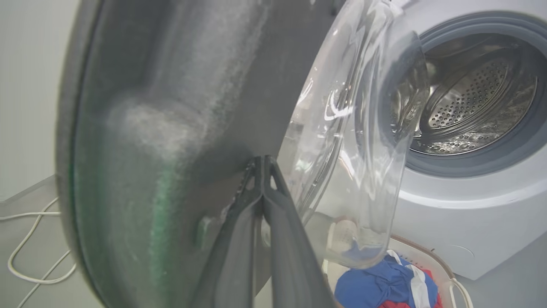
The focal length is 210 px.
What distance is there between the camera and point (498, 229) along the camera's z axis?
0.474 metres

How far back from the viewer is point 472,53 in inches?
25.02

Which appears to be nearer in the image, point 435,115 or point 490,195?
point 490,195

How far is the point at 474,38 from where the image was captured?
0.349 meters

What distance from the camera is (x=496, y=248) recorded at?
501mm

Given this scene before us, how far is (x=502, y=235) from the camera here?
478mm

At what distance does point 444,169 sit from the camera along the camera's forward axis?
483 mm

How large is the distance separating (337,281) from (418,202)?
0.301 meters

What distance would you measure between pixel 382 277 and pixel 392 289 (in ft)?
0.107

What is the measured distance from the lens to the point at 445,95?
2.379 ft

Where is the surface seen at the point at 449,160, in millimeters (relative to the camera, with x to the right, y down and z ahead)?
(424, 28, 486)

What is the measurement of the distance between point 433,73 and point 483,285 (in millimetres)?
680

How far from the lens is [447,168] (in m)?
0.481

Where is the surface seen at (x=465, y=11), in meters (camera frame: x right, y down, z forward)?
(0.335, -0.236, 0.340)

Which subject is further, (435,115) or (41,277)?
(435,115)

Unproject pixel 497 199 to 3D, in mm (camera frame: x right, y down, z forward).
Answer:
(515, 116, 452)

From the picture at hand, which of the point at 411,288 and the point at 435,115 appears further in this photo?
the point at 435,115

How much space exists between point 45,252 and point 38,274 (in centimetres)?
7.1

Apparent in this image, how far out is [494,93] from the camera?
0.667 m

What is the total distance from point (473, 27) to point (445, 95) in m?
0.462

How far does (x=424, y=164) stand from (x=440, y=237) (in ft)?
0.741
